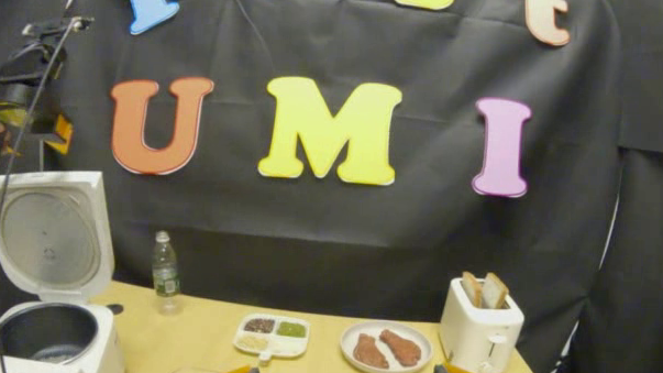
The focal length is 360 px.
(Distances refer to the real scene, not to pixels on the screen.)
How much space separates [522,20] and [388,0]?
41.6cm

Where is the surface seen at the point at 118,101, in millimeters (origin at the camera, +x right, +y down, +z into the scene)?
(-621, -306, 873)

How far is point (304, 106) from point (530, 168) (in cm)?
65.3

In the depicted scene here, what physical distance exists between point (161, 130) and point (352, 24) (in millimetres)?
617

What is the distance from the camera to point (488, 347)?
0.56 m

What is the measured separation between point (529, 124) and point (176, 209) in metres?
1.02

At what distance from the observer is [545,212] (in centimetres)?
88.4

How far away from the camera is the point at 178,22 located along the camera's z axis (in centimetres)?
87.4

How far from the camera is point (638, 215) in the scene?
2.426ft

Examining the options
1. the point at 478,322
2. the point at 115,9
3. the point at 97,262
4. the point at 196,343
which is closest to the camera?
the point at 97,262

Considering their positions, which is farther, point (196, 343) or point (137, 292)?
point (137, 292)

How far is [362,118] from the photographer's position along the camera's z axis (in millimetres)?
916

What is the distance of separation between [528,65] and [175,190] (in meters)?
1.08

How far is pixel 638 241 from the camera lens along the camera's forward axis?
72.2 cm

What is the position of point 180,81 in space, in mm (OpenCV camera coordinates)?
(-416, -343, 883)

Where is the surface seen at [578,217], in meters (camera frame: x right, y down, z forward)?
(0.745, 0.076, 0.872)

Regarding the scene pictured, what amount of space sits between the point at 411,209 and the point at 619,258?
69.1 centimetres

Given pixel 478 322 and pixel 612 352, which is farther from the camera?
pixel 612 352

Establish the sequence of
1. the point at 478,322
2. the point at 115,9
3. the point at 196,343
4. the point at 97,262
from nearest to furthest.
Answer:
the point at 97,262 → the point at 478,322 → the point at 196,343 → the point at 115,9

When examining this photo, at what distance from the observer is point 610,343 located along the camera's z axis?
709 mm

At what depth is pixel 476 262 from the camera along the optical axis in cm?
91.1

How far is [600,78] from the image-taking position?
2.763ft
